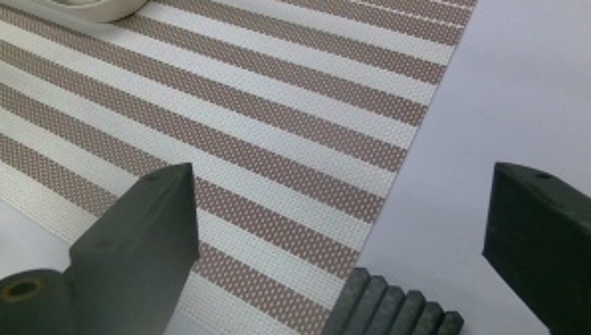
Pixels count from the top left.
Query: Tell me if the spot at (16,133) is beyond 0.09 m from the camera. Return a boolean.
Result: True
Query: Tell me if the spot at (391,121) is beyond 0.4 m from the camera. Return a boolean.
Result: False
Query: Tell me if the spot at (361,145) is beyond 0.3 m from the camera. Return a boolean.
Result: False
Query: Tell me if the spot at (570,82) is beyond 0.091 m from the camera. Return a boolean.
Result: True
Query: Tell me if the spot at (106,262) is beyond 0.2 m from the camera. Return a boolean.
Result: False
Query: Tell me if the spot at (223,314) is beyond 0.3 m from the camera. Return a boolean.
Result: False
